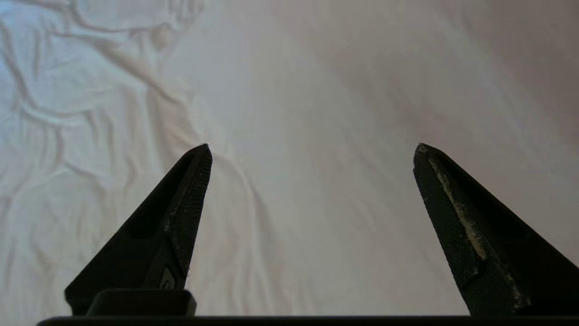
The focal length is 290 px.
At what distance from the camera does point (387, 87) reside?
0.37 metres

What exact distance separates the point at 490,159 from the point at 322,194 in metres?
0.19

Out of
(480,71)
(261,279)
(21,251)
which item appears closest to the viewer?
(480,71)

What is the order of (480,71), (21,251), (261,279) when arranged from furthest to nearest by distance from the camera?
(21,251) → (261,279) → (480,71)

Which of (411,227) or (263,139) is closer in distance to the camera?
(411,227)

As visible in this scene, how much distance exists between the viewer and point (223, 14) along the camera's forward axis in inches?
18.46

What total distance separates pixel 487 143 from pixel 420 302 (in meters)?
0.19

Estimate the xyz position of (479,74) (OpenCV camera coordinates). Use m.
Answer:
(0.214, -0.101, 0.325)

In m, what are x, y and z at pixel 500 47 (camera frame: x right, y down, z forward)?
(0.233, -0.130, 0.318)

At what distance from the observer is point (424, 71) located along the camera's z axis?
0.35 meters

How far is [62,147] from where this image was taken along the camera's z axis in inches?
21.96

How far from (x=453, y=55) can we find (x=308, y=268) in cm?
31.3

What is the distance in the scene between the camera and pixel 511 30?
0.32 metres

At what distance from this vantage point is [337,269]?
359 millimetres

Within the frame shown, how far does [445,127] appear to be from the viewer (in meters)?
0.33

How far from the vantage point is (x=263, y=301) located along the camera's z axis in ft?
1.26

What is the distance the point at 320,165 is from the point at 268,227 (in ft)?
0.36

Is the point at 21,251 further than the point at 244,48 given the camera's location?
Yes

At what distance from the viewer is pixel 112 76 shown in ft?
1.75

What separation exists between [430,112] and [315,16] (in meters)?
0.21

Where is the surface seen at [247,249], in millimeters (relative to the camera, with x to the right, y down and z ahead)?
(-59, 117, 401)

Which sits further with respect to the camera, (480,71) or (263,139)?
(263,139)

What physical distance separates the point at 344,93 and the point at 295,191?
0.15 m
